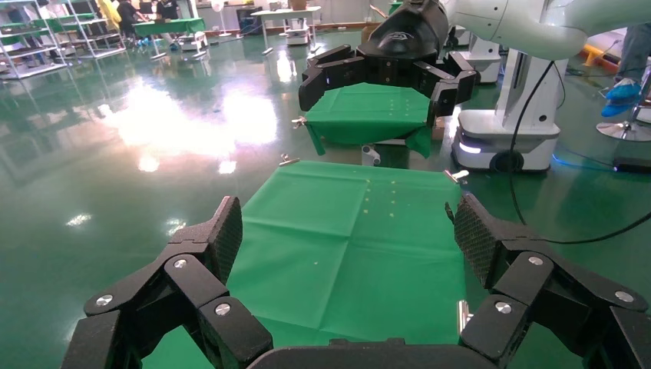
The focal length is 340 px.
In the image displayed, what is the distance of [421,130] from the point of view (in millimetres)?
1547

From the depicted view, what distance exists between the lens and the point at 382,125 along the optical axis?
5.109ft
